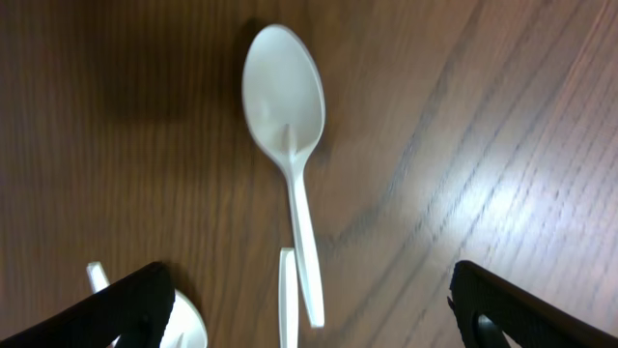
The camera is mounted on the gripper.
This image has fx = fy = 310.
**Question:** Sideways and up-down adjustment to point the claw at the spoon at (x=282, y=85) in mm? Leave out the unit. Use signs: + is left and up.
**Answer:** [12, 47]

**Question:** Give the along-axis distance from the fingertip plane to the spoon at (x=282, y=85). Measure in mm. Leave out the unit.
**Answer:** 81

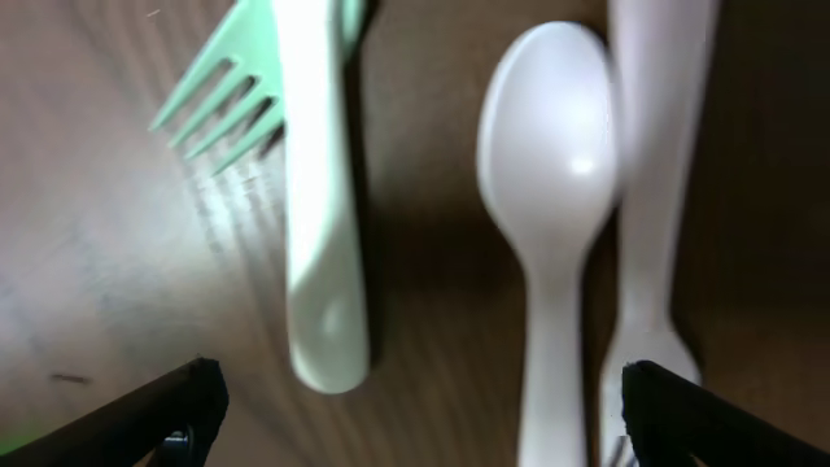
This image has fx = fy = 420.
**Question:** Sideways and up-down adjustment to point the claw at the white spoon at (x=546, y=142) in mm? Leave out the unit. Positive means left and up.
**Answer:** [-32, 47]

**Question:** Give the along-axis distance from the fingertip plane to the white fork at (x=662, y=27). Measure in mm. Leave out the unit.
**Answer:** 35

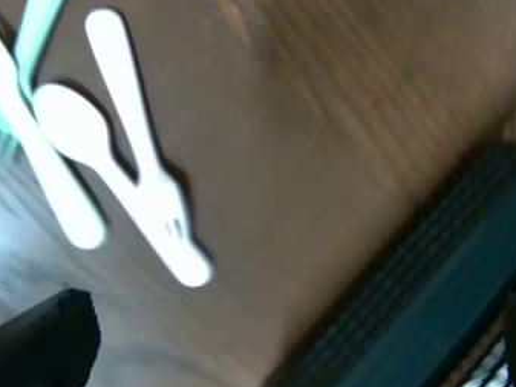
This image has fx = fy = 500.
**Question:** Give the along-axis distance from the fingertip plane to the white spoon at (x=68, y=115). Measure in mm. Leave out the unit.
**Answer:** 204

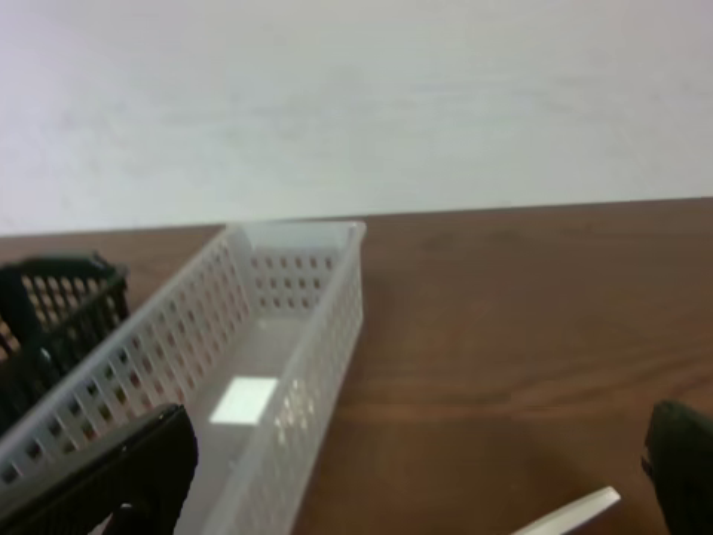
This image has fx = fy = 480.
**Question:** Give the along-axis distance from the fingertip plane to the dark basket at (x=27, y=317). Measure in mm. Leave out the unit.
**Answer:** 258

